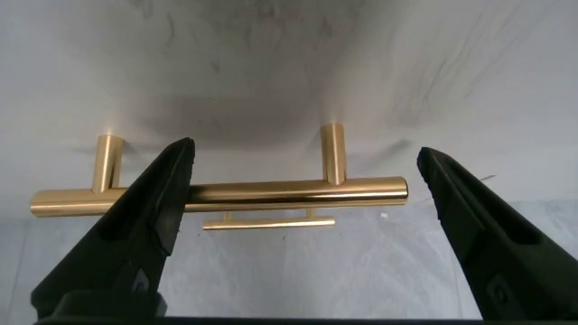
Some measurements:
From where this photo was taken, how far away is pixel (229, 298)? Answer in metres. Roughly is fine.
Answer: approx. 0.51 metres
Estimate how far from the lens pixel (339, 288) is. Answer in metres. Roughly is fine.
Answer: approx. 0.51 metres
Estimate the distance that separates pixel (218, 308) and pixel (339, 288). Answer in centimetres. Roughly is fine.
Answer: approx. 21 centimetres
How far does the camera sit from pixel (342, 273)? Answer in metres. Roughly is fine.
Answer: approx. 0.52 metres
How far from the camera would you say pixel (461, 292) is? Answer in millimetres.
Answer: approx. 500 millimetres
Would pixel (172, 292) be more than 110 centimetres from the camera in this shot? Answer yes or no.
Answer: no
